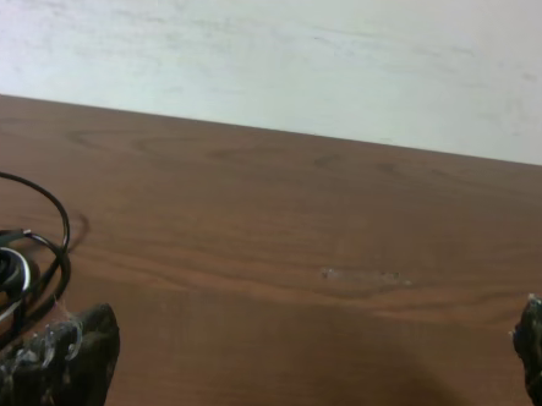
Input: What depth does the camera see the wooden side board at (316, 267) at? Answer in centimeters.
Output: 36.6 cm
Input: Could you work out how far sideways the hand must move to line up with the wooden side board at (316, 267)? Answer in centimeters.
Output: Right 0.3 cm
